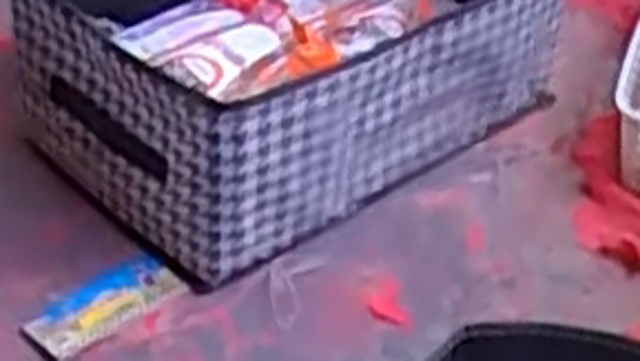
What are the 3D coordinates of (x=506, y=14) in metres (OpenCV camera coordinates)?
(0.161, -0.144, 1.190)

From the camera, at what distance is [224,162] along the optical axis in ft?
3.483

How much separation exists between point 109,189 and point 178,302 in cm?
12.6

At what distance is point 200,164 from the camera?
1.075m

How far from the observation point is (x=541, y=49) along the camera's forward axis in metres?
1.295

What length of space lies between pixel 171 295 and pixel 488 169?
0.322 meters

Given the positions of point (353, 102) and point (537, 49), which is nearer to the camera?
point (353, 102)

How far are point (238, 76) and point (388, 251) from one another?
21.9 cm

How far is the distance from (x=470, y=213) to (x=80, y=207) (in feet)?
1.127

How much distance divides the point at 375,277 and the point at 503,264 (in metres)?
0.111

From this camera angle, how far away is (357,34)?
1.365 metres

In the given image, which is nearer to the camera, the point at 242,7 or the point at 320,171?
the point at 320,171

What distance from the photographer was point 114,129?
1164 millimetres

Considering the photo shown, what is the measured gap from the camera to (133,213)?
1.186 m

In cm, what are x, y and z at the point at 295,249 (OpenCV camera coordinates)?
(-2.0, 5.7, 117.2)

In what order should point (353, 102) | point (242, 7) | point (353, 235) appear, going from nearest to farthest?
1. point (353, 102)
2. point (353, 235)
3. point (242, 7)

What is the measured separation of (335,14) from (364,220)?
28.4 cm

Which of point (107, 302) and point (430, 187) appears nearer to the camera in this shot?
point (107, 302)

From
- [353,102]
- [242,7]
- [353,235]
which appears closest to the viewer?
[353,102]

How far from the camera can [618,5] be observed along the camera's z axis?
5.091ft

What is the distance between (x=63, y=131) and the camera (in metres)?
1.237

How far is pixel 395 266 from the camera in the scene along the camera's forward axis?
1.164 meters

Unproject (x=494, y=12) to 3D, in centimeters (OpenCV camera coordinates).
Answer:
(14.9, -14.3, 117.1)
